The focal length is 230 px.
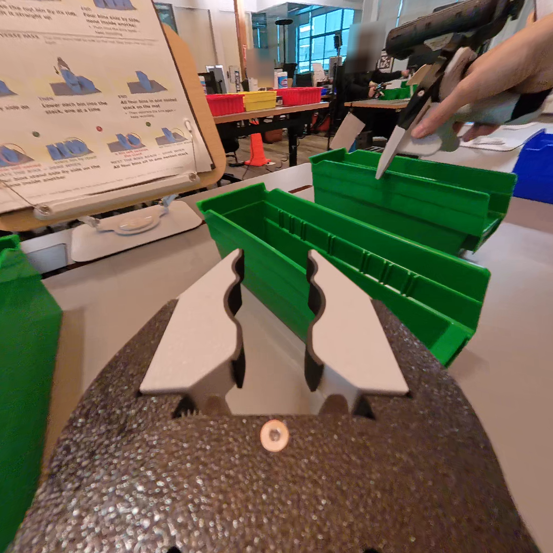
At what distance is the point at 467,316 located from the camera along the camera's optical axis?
18.4 centimetres

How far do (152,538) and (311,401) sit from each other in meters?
0.182

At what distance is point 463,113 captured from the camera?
11.22 inches

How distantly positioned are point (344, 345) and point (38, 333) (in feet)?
0.994

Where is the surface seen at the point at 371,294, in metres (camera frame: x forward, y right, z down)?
(0.242, 0.099, 0.019)

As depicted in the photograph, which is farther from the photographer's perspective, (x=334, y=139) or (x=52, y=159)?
(x=334, y=139)

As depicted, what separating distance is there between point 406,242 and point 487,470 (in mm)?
179

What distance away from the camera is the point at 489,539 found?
0.038 meters

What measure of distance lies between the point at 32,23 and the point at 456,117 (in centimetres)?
53.3

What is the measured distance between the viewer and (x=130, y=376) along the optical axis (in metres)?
0.065

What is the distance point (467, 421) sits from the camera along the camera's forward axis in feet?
0.185

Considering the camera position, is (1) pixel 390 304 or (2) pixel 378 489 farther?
(1) pixel 390 304

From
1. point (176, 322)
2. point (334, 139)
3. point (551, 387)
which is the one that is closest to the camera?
point (176, 322)

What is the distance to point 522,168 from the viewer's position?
47.7 centimetres

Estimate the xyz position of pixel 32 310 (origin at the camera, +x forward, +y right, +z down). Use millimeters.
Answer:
(231, -244, 34)

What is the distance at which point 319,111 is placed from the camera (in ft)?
15.896

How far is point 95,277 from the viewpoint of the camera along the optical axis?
35.4 cm
